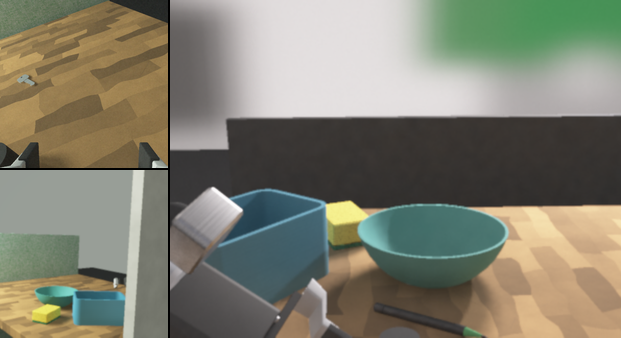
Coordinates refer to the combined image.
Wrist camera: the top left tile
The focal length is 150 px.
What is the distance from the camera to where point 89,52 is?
1.060 ft

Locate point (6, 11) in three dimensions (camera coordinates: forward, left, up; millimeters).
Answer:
(538, 274, 258)

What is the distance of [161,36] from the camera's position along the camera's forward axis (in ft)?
0.964

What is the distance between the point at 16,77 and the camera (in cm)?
32.4

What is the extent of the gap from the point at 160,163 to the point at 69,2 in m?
0.616

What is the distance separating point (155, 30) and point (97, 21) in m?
0.186

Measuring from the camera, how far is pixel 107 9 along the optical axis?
0.509 metres

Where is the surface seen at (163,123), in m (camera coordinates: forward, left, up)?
(0.161, -0.088, -0.044)

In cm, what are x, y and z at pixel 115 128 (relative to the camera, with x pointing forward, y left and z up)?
(17.3, -3.7, -5.2)

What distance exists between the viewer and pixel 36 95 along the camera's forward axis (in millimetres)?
259

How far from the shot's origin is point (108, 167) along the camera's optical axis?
0.145 metres

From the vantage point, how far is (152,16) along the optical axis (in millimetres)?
2210

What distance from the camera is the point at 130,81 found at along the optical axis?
0.224 m

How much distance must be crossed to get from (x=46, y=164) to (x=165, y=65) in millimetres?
215

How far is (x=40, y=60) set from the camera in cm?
35.5
